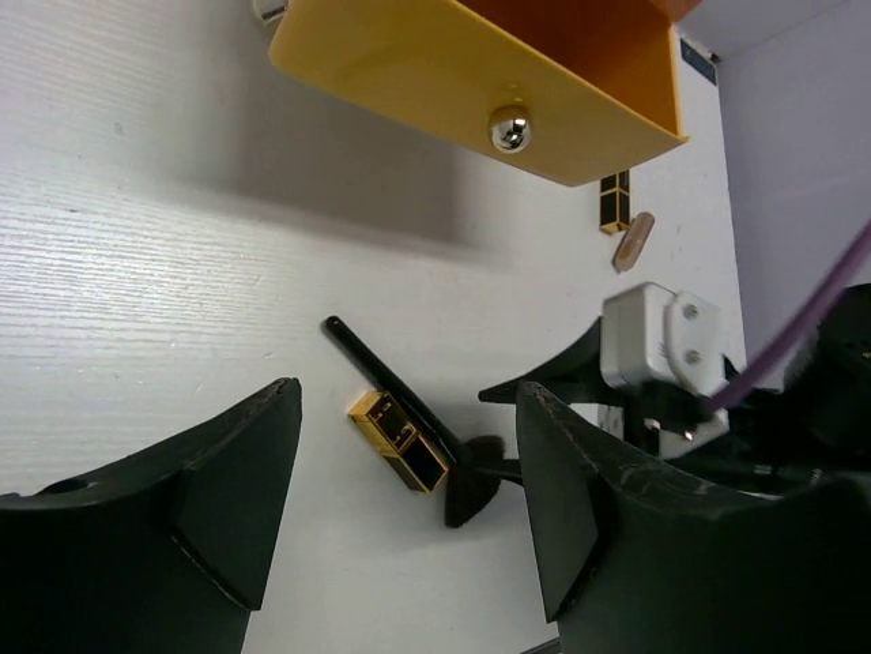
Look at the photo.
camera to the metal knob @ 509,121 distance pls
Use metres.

0.259 metres

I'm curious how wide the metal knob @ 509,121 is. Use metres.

0.021 metres

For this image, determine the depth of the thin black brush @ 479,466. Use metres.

0.341 metres

